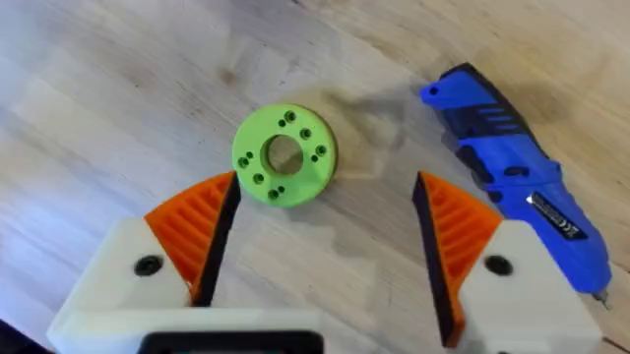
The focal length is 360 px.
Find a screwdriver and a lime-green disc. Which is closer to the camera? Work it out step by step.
Screwdriver: pixel (517, 178), depth ≈ 26.0 cm
Lime-green disc: pixel (284, 155), depth ≈ 32.3 cm
Depths: 26.0 < 32.3
Closer to the camera: screwdriver
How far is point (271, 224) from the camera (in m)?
0.338
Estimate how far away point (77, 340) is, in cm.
9.4
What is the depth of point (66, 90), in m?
0.348
